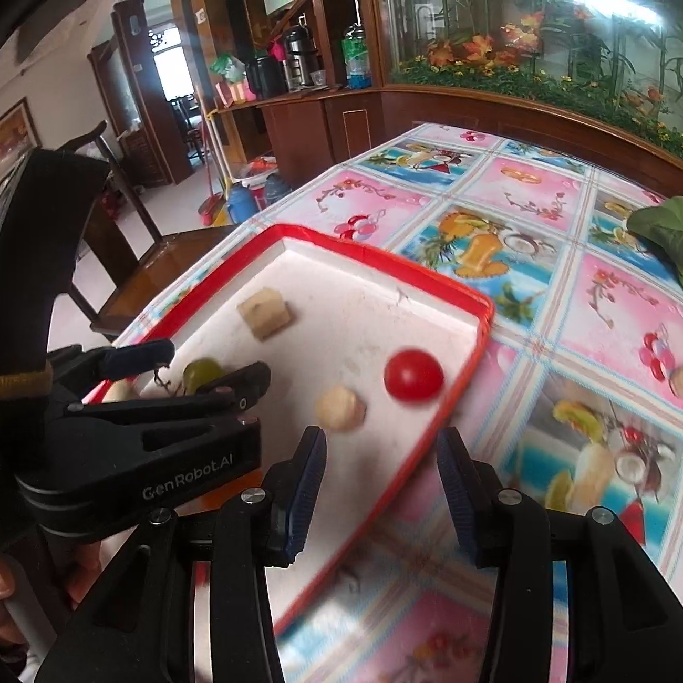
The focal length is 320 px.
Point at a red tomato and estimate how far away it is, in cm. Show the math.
Location: (413, 378)
Endpoints: (384, 375), (443, 375)
Size in the image = 443 - 384 = 59 px
True size ~ 3.1 cm
Depth = focal length * true size / size in the image = 320 * 3.1 / 59 = 16.8 cm
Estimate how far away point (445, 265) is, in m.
0.248
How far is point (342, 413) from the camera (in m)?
0.161
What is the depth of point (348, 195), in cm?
32.3
